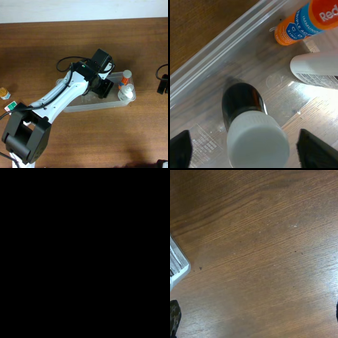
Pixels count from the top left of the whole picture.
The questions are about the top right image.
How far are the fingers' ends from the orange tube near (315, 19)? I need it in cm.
Estimated at 9.9 centimetres.
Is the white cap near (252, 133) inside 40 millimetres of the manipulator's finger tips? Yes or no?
yes
